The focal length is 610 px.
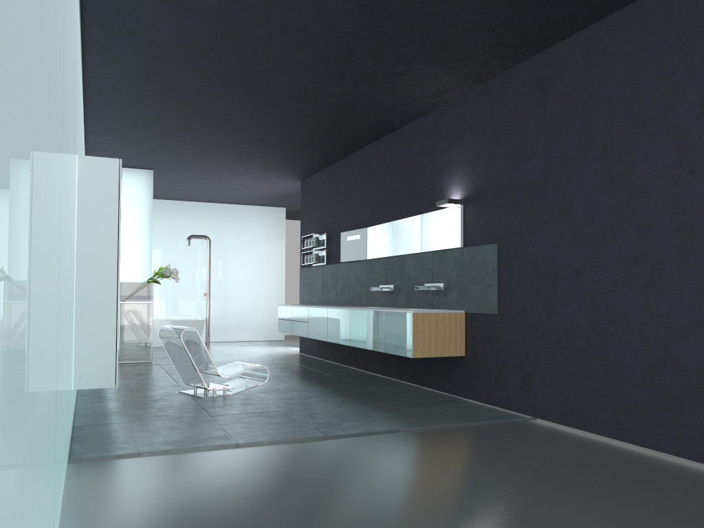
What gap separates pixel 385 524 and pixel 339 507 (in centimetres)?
37

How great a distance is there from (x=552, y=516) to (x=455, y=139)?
17.3 feet

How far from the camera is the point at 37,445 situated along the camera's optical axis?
1.77 m

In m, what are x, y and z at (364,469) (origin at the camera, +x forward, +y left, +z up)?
(4.45, -0.09, -1.41)

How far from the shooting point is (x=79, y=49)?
5.76 meters

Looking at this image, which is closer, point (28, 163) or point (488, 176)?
point (28, 163)

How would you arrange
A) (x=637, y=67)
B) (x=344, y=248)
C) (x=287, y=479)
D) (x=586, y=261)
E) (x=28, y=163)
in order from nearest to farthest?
1. (x=28, y=163)
2. (x=287, y=479)
3. (x=637, y=67)
4. (x=586, y=261)
5. (x=344, y=248)

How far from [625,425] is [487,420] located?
1.37m

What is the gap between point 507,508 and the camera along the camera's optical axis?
12.0 feet

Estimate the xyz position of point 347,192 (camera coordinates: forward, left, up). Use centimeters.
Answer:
(1103, 8, 154)

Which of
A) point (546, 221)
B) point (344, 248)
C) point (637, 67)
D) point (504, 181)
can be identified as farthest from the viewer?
point (344, 248)

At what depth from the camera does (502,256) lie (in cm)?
685

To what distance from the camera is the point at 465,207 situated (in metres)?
7.53

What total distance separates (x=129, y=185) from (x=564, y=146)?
29.3ft

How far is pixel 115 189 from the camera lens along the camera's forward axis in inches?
232

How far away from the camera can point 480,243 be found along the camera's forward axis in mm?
7227

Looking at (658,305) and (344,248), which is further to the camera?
(344,248)

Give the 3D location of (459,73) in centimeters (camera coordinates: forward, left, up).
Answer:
(692, -122, 232)

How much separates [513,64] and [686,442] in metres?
4.17

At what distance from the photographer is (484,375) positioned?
7116 millimetres

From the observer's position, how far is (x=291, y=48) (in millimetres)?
6252

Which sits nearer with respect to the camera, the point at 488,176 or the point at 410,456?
the point at 410,456

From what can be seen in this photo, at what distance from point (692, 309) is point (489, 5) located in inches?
120
